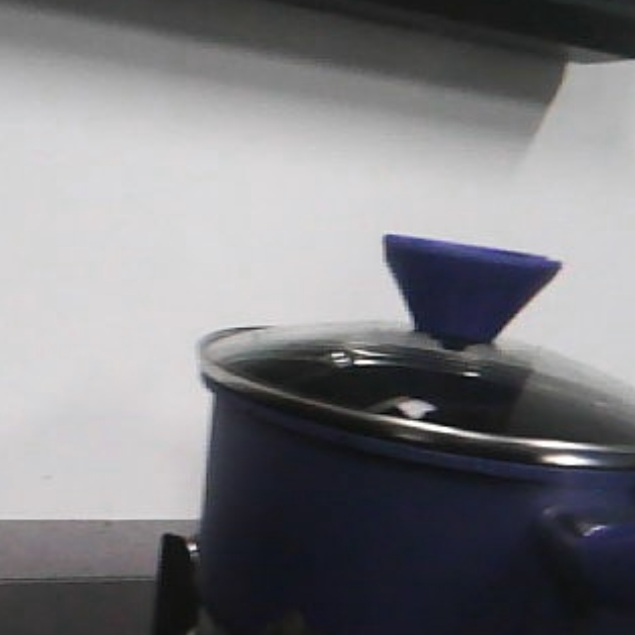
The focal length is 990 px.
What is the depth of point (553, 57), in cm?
59.7
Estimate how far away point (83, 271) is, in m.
0.544
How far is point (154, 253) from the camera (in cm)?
55.4
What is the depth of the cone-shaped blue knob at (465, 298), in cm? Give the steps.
Real span ~ 3.5 cm
Edges: (458, 348), (473, 246)
Span in pixels = sqrt((473 - 458)**2 + (348 - 246)**2) = 103 px
Distance from the camera = focal length * real span / span in pixels = 990 * 3.5 / 103 = 33.6 cm
